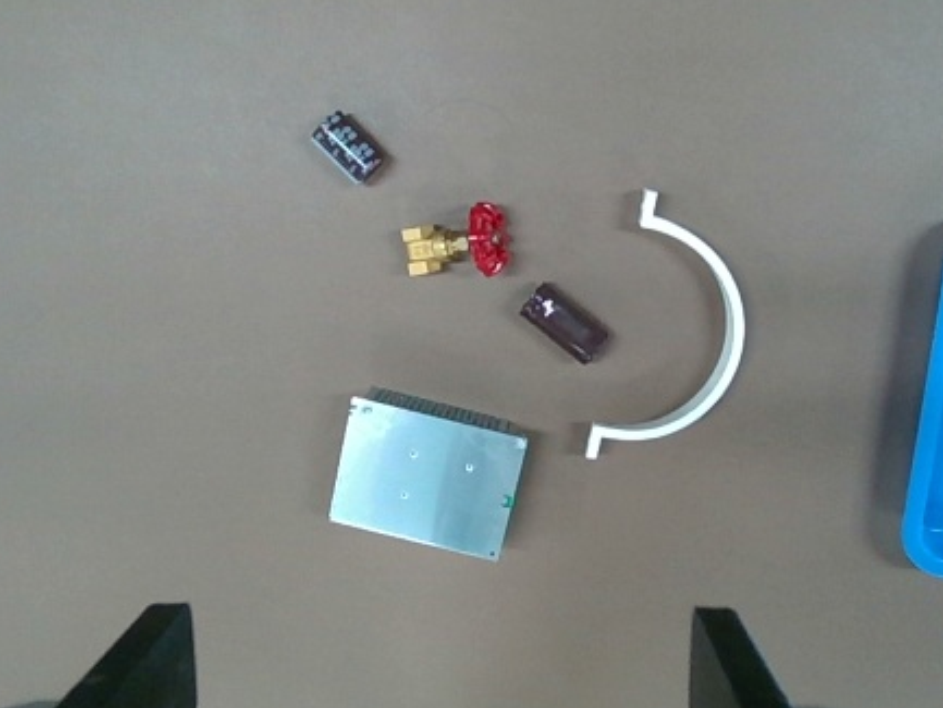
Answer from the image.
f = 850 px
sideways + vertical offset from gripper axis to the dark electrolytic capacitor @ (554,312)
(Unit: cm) Move the gripper 5.2 cm to the right and 3.9 cm up.
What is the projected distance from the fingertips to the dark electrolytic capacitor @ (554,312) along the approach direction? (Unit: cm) 44.0 cm or so.
